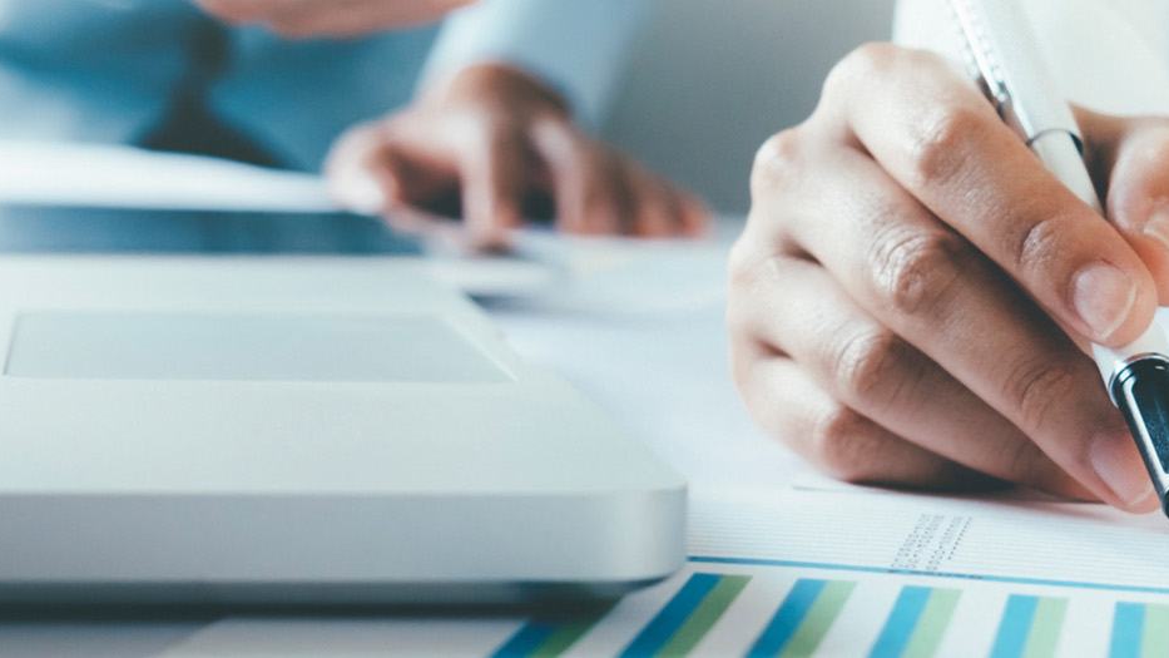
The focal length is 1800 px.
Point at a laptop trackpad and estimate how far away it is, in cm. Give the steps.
Location: (246, 351)
Endpoints: (14, 346), (509, 377)
Apparent span = sqrt((509 - 14)**2 + (377 - 346)**2) = 496 px
True span ~ 8.5 cm
Depth = focal length * true span / apparent span = 1800 * 8.5 / 496 = 30.8 cm
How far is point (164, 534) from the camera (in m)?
0.215
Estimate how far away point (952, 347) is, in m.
0.306
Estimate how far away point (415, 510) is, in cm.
21.9
